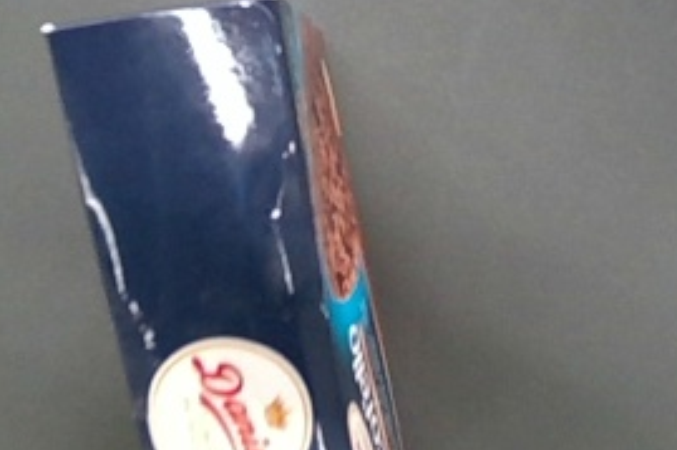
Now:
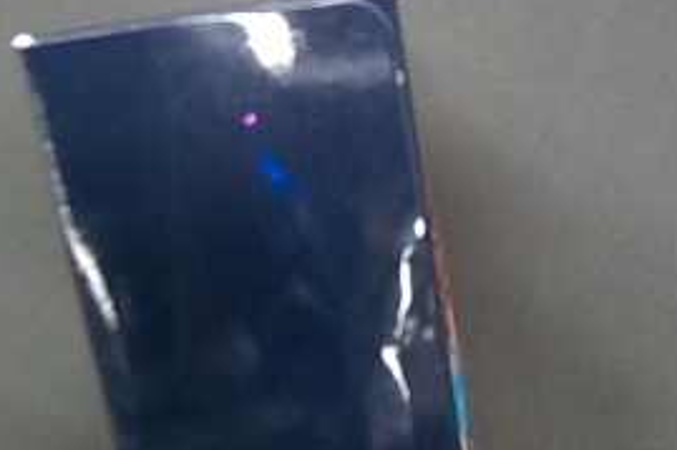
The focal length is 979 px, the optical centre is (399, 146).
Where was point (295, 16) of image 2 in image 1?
[214, 10]
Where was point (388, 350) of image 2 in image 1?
[276, 229]
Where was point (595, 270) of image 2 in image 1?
[480, 220]
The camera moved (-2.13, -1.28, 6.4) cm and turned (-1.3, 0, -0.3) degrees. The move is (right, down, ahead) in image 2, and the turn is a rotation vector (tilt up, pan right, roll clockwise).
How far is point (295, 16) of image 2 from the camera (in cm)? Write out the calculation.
In image 1: (214, 10)
Lens distortion: small
Without the rotation = (214, 10) rotated by (1.3, 0, 0.3) degrees = (214, -14)
Disparity in x = 214 - 295 = -81 px
Pixels from centre = 214 - 399 = -185 px
Depth = (focal length * move right - pixels from centre * move ahead) / disparity = (979 * (-2.13) - (-185) * 6.4) / (-81) = (-2085.27 - (-1184)) / (-81) = -901.27 / (-81) = 11.1 cm
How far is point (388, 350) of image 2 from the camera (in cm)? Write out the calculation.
In image 1: (276, 229)
Lens distortion: small
Without the rotation = (276, 229) rotated by (1.3, 0, 0.3) degrees = (276, 206)
Disparity in y = 206 - 350 = -144 px
Pixels from centre = 206 - 146 = 60 px
Depth = (focal length * move down - pixels from centre * move ahead) / disparity = (979 * (-1.28) - 60 * 6.4) / (-144) = (-1253.12 - 384) / (-144) = -1637.12 / (-144) = 11.4 cm
